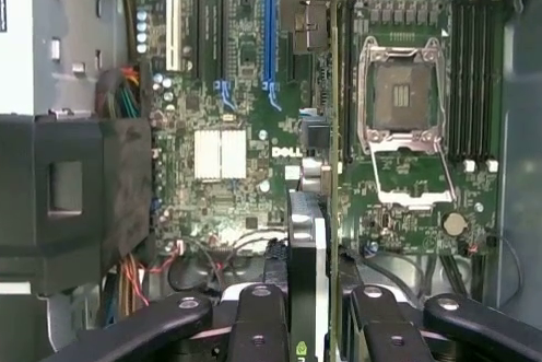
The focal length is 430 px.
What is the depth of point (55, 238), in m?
0.239
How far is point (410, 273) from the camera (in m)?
0.397
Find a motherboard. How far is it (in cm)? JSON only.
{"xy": [416, 56], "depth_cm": 37.6}
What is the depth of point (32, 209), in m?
0.230
